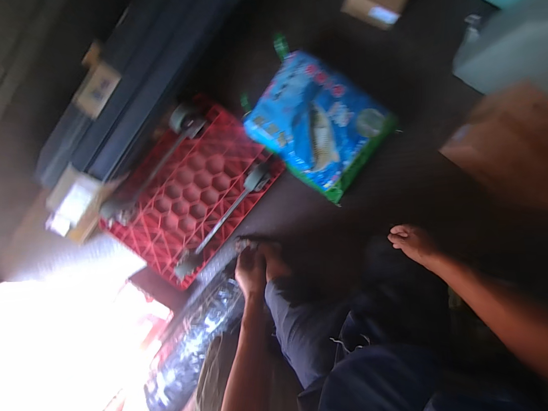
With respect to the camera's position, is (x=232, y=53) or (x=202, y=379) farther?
(x=232, y=53)

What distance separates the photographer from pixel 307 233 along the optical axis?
1.387 meters

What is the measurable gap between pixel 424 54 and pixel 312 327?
4.591 ft

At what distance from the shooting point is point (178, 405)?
112.4cm

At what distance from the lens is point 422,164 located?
139.0 centimetres

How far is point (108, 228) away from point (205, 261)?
58.0 cm

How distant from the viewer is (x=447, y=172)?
4.330ft

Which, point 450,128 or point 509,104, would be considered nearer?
point 509,104

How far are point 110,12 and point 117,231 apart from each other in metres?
1.158

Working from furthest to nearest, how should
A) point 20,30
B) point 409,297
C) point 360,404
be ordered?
point 20,30, point 409,297, point 360,404

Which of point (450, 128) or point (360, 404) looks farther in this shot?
point (450, 128)

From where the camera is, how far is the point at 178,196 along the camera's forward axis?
49.58 inches

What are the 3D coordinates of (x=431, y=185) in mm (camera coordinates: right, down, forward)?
(933, -117, 1381)

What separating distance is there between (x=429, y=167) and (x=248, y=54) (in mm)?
1178

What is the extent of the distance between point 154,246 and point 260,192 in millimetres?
674

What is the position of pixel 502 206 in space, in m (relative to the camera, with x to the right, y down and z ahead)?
(1.146, 0.007, 1.169)

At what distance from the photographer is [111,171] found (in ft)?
3.453

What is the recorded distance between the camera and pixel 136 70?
1.045m

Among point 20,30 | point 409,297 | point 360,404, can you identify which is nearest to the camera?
point 360,404

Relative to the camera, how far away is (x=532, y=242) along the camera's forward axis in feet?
3.596

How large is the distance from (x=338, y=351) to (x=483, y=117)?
1275mm

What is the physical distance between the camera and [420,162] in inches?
54.79

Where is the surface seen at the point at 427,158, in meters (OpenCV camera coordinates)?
(0.902, -0.279, 1.369)
